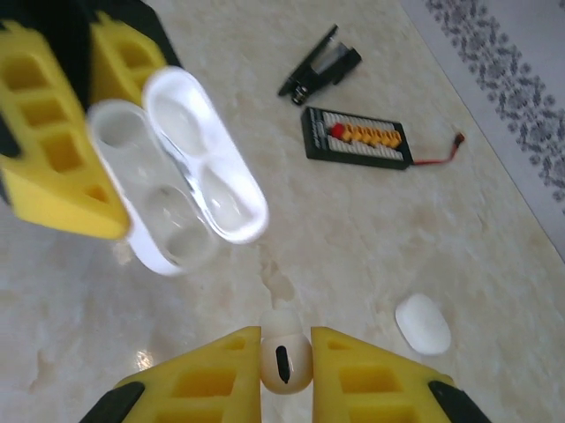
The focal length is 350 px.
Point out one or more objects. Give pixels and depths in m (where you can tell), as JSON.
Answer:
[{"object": "red wire", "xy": [432, 162]}, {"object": "open case", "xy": [177, 190], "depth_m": 0.114}]

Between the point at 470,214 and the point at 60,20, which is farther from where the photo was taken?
the point at 470,214

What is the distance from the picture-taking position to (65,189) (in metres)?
0.099

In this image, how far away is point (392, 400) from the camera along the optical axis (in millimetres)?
59

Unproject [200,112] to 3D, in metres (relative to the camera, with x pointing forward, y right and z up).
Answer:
(0.111, -0.026, 0.033)

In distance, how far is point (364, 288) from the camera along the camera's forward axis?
0.360m

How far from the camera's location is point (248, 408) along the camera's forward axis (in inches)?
2.38

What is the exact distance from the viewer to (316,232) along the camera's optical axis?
0.372 meters

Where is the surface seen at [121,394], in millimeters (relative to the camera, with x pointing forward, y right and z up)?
(60, -28, -32)

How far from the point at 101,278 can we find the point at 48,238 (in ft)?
0.179

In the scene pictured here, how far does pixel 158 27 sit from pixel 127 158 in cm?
5.4

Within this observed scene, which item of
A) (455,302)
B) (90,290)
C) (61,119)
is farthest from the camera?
(455,302)

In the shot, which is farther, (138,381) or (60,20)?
(60,20)

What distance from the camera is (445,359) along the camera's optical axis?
0.355 m

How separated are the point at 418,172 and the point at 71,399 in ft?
1.459

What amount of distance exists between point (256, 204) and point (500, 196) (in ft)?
1.688

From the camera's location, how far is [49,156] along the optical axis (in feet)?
0.328

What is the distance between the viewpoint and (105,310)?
27.3 cm
